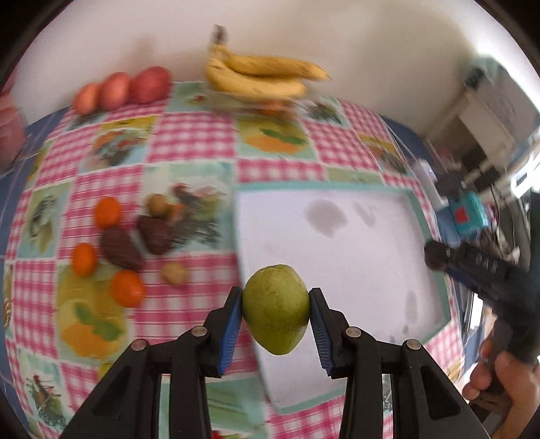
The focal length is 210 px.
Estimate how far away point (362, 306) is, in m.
0.222
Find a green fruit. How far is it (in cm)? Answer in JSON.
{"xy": [274, 298], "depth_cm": 9.8}
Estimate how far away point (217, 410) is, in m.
0.145
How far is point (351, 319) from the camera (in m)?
0.212
